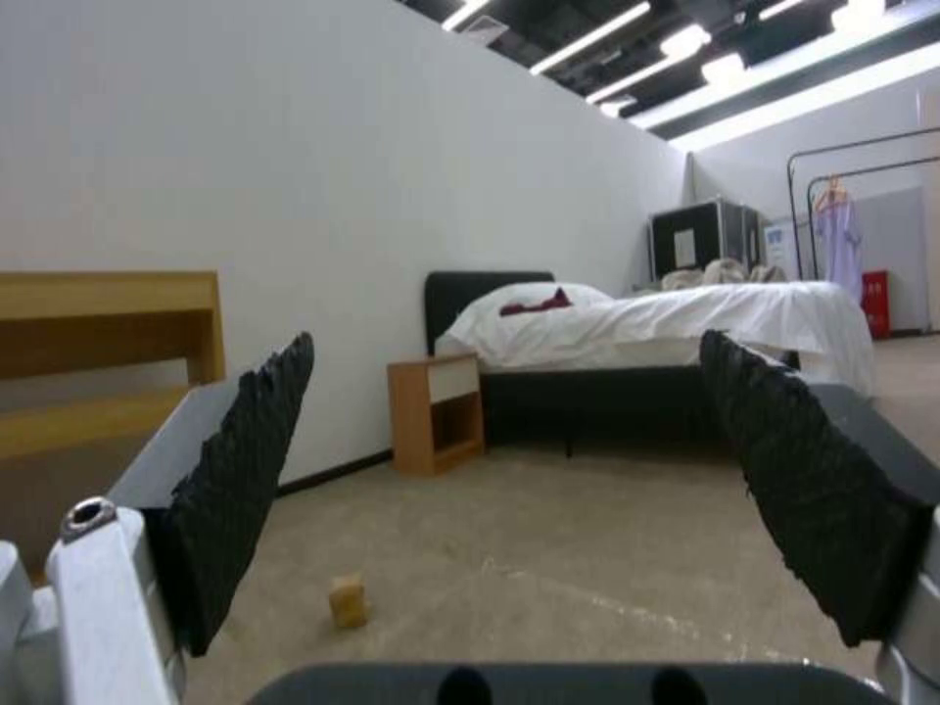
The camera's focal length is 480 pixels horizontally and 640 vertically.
- Depth reading at the tan box at (348, 600), in meters?
- 1.17 m
- Depth reading at the nightstand at (437, 411), in meters?
- 2.49 m
- need width of the tan box at (348, 600)
Report lengths in meters.
- 0.09 m
